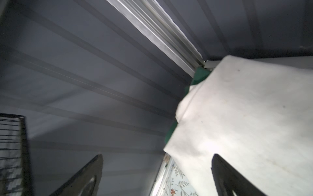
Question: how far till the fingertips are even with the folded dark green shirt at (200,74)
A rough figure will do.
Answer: 18cm

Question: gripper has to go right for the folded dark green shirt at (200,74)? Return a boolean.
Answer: true

